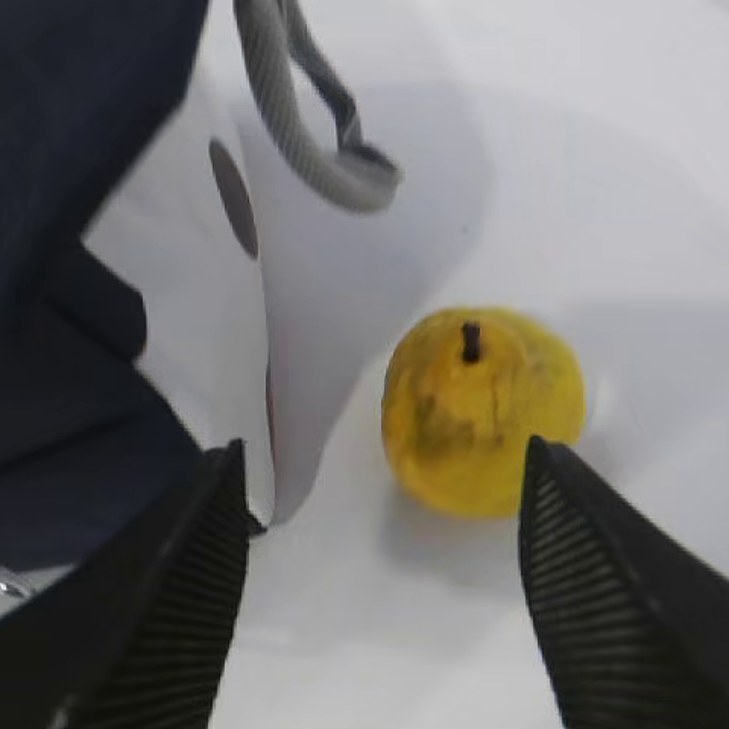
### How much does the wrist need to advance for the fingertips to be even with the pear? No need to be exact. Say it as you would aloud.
three inches

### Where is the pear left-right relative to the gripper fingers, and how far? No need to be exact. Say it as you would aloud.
right one inch

